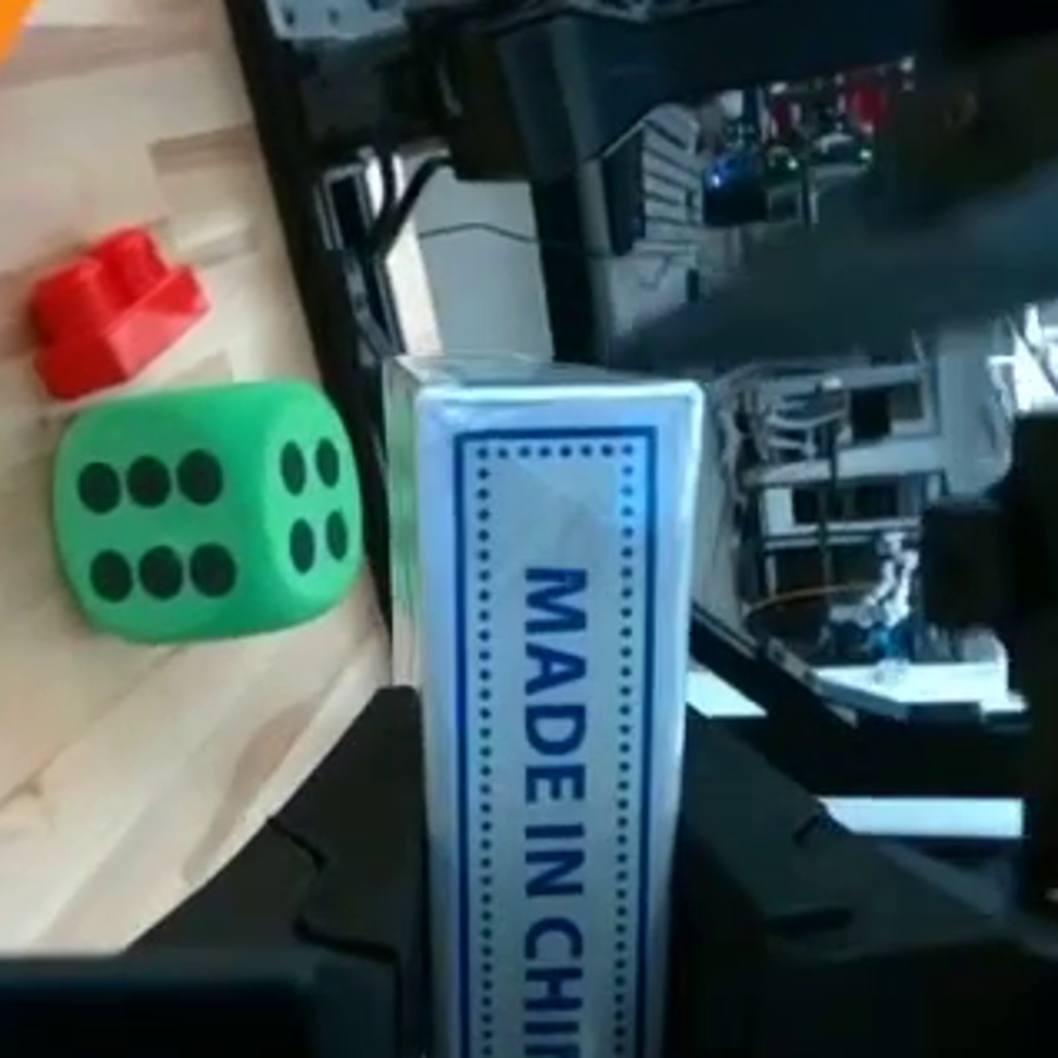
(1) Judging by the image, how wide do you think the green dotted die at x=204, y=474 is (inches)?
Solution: 4.0 in.
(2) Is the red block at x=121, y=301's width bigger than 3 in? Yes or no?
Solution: No.
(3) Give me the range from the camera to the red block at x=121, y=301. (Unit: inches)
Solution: 14.1 in.
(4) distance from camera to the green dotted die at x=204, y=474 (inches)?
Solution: 13.1 in.
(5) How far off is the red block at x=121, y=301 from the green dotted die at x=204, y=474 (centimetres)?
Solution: 7.3 cm.
